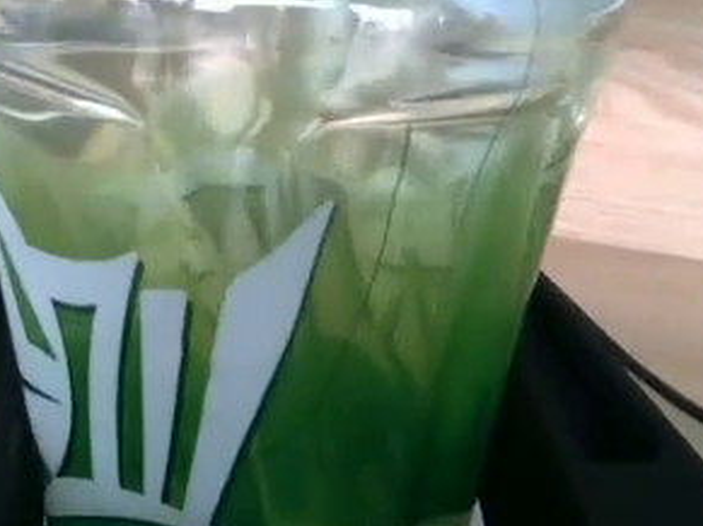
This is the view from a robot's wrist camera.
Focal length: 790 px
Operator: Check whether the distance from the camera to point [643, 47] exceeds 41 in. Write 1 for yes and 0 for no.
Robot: 0
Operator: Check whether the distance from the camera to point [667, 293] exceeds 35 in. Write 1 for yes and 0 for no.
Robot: 0
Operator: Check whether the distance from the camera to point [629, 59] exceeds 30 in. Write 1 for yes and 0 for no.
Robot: 0
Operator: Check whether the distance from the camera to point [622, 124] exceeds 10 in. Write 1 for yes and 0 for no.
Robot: 1
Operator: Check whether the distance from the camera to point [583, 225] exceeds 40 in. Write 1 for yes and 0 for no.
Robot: 0
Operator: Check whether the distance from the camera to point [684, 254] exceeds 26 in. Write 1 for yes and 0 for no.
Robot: 0
